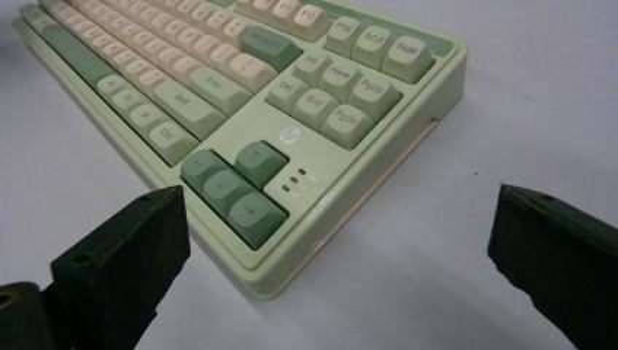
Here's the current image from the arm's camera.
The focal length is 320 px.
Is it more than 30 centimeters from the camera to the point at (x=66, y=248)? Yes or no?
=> No.
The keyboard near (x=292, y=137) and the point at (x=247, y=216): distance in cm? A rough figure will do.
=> Best guess: 4 centimeters.
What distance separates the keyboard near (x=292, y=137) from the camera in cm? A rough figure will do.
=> Maybe 14 centimeters.
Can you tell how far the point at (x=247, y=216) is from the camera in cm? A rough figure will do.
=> 12 centimeters, roughly.
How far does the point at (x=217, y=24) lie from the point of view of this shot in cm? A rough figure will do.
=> Roughly 20 centimeters.
